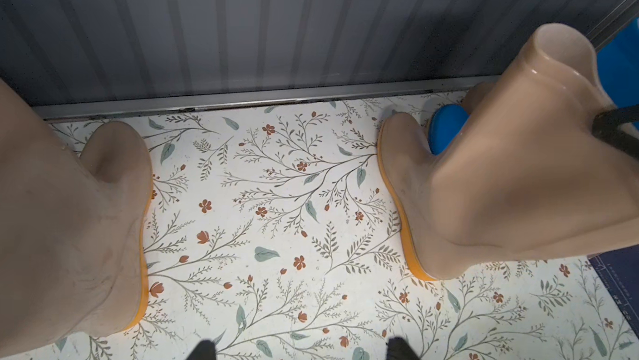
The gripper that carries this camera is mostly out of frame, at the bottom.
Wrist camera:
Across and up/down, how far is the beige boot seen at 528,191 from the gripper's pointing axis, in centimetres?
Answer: 20.3 centimetres to the right; 5.0 centimetres down.
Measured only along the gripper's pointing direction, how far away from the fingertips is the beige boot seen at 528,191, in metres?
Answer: Approximately 0.178 metres.
